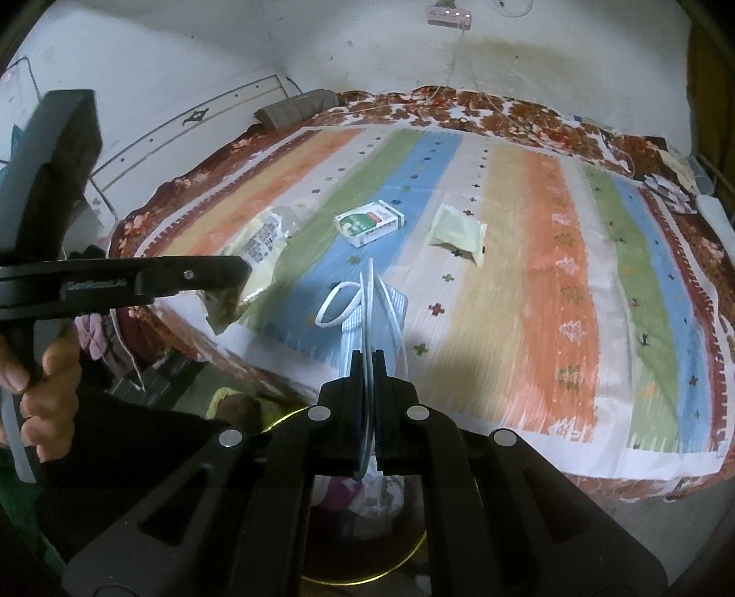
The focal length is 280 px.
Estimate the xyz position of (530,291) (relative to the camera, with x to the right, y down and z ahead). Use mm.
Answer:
(230, 2, 345)

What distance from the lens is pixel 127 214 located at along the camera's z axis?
0.74 metres

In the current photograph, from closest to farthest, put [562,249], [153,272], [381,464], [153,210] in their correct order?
1. [381,464]
2. [153,272]
3. [562,249]
4. [153,210]

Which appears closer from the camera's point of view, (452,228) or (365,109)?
(452,228)

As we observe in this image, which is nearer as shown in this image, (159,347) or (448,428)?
(448,428)

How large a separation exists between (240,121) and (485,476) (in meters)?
1.45

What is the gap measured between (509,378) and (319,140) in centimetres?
90.2

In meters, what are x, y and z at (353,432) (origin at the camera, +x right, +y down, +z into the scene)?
(-0.003, 0.040, 0.073)

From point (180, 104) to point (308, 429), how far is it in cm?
136.0

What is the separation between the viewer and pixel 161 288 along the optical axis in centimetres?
10.0

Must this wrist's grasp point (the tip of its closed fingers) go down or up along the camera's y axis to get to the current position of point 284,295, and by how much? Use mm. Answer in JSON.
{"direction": "up", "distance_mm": 30}

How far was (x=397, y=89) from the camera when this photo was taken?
107.8cm

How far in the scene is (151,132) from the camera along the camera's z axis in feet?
2.45

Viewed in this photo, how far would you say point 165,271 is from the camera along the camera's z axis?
4.07 inches

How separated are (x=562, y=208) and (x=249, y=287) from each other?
600 millimetres

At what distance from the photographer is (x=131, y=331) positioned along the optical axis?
625mm

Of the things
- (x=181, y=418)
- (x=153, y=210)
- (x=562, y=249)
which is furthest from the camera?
(x=153, y=210)

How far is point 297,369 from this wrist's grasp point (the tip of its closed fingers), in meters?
0.24

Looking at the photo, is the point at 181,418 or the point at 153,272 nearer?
the point at 153,272

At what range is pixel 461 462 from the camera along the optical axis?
5.7cm

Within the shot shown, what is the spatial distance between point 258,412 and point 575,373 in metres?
0.62

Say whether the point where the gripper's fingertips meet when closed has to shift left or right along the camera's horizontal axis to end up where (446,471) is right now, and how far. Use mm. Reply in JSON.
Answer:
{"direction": "right", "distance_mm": 18}

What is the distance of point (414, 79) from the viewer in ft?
3.29

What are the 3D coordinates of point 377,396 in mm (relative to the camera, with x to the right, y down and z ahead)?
(4, 35, 89)

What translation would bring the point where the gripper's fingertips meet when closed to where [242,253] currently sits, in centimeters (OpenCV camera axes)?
(-7.3, -5.8, 2.6)

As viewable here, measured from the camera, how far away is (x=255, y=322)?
14.92 inches

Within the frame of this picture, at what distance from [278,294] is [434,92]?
1.14m
